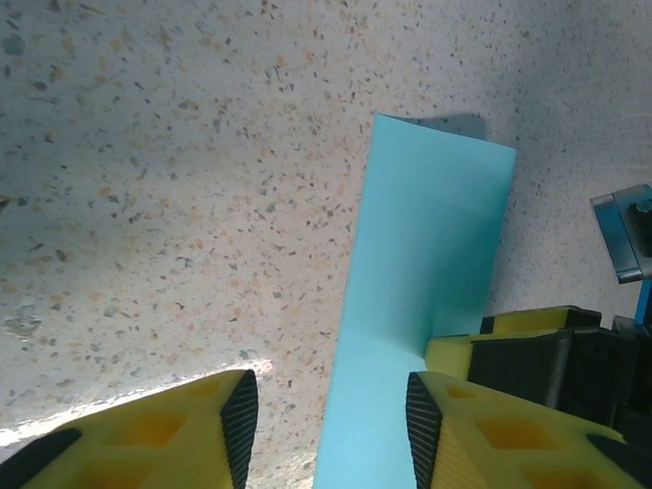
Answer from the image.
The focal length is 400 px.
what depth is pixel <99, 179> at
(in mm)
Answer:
114
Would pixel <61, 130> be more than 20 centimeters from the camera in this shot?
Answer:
no
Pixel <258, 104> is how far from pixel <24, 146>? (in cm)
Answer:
7.1
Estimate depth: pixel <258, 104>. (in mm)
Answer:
140
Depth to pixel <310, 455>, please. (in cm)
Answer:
18.9
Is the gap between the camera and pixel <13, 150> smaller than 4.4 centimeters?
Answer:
no
